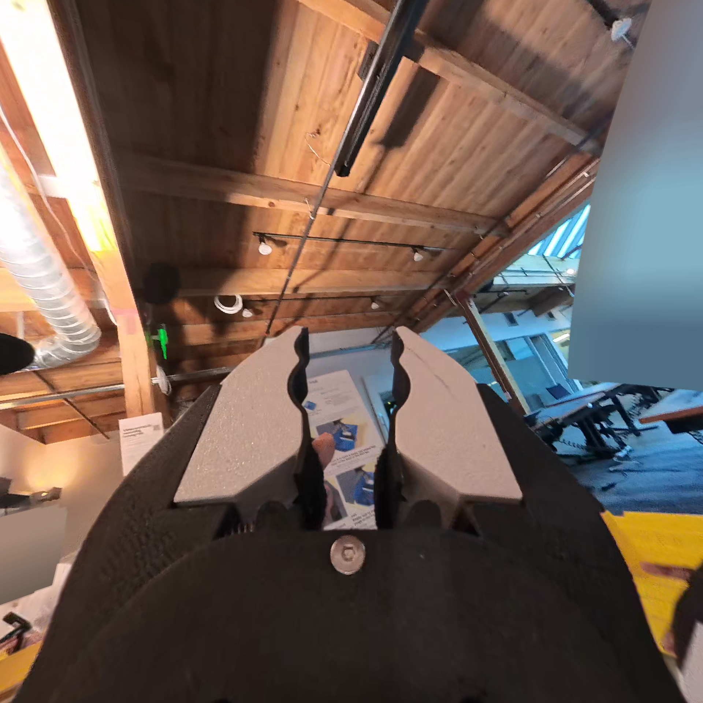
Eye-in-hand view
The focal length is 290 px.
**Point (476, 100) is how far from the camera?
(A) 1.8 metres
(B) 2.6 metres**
B

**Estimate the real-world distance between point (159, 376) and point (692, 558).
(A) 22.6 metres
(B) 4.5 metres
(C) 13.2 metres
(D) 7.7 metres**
B

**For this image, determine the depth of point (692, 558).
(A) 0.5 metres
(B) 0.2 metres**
A

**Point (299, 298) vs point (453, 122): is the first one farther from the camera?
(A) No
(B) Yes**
B

